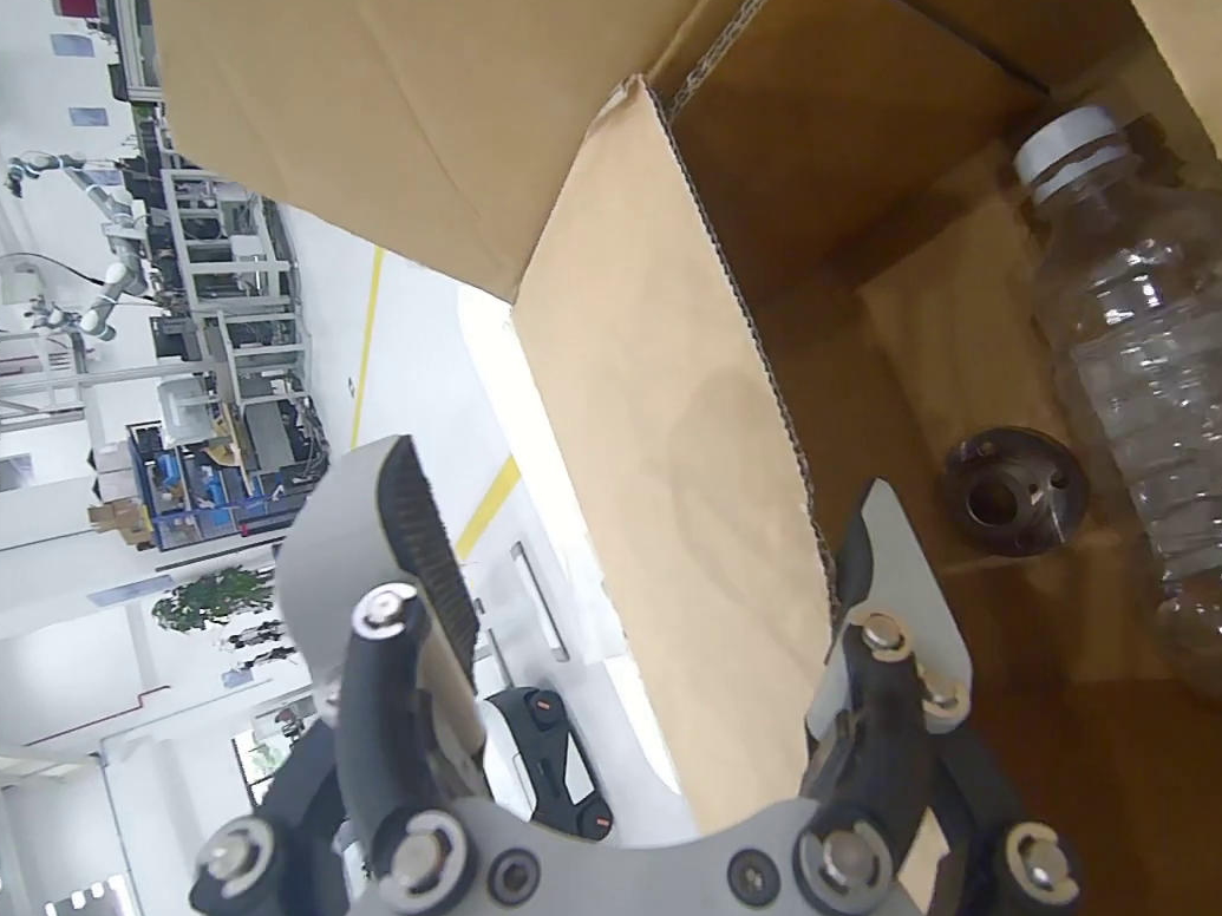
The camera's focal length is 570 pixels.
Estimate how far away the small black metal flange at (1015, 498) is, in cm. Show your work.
Physical size ≈ 5.3 cm
Opposite edges: (1015, 427), (1015, 557)
Size in pixels = 557 - 427 = 130 px
Depth = focal length × physical size / size in pixels = 570 × 5.3 / 130 = 23.2 cm
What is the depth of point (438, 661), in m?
0.09
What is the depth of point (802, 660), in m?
0.14
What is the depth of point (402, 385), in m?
2.83
